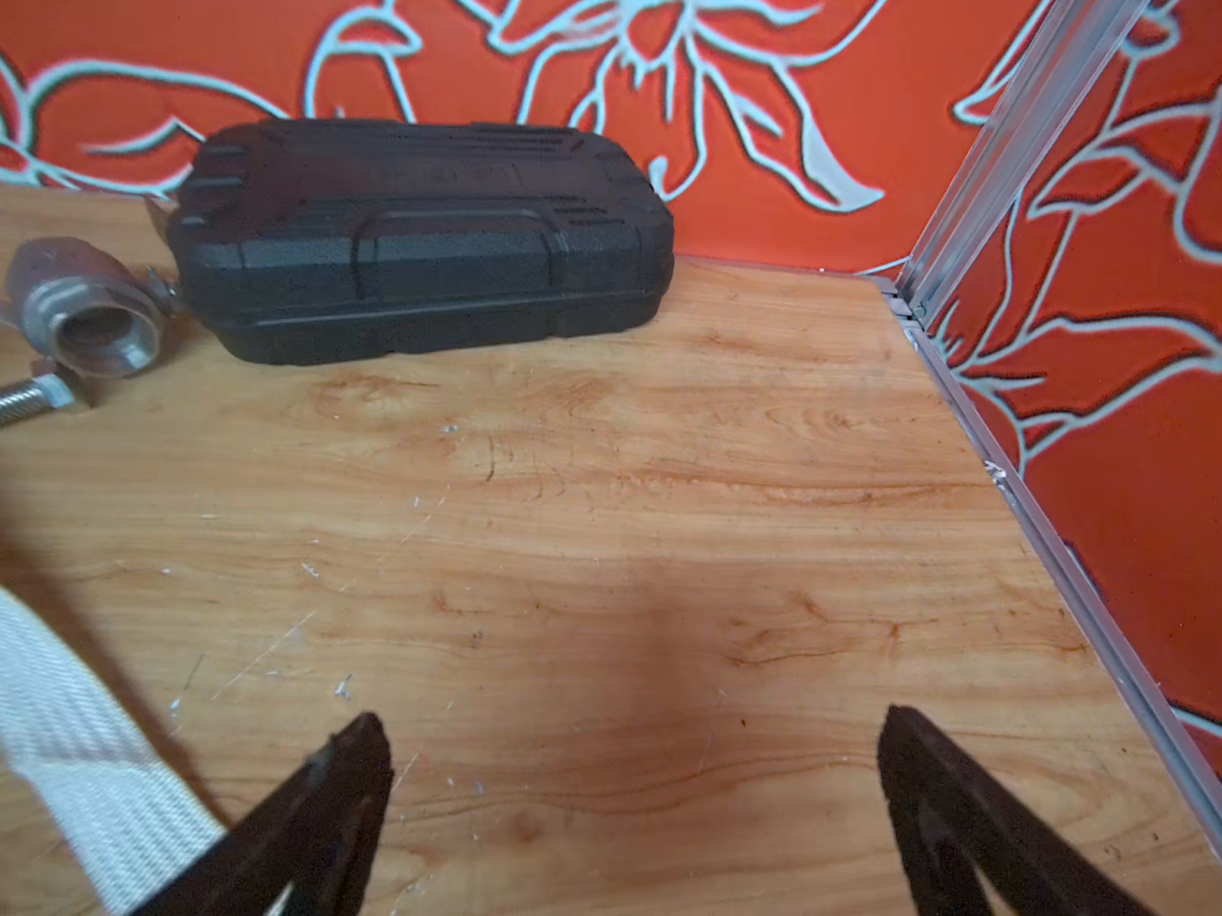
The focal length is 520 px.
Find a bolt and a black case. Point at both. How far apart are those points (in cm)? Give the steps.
Bolt: at (44, 393), depth ≈ 22.2 cm
Black case: at (360, 240), depth ≈ 23.9 cm
Offset in the image plane ≈ 14.5 cm
Depth offset = 23.9 - 22.2 = 1.7 cm
Total distance = √(offset in the image plane² + depth offset²) = √(14.5² + 1.7²) = 14.6 cm
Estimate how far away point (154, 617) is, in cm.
18.9
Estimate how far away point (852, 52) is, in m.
0.35
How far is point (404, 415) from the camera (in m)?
0.27
